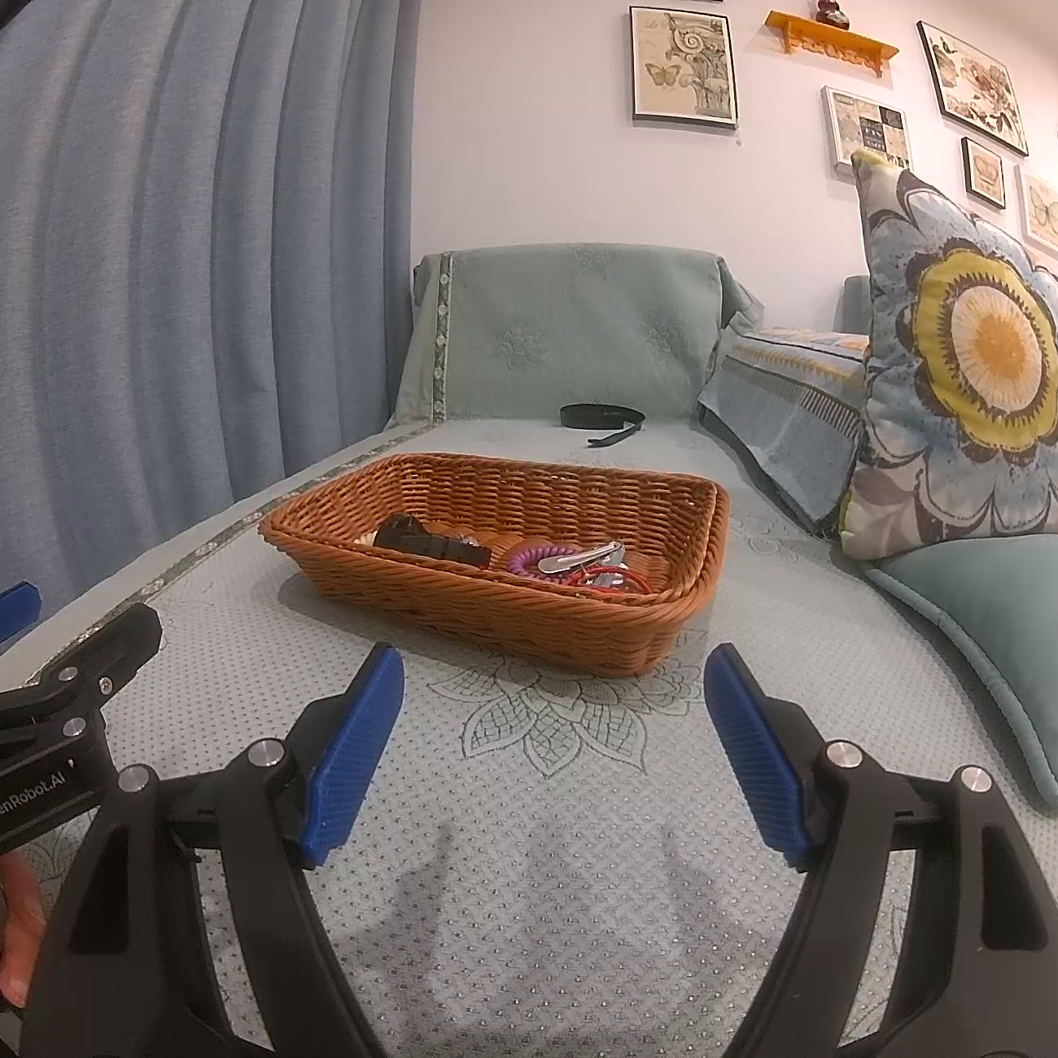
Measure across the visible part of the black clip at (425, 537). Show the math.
Physical span: about 7.0 cm
Edges: (377, 527), (492, 552)
Apparent span = sqrt((492 - 377)^2 + (552 - 527)^2) = 118 px
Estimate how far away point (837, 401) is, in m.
0.494
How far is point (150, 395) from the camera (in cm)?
53.2
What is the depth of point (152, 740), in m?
0.181
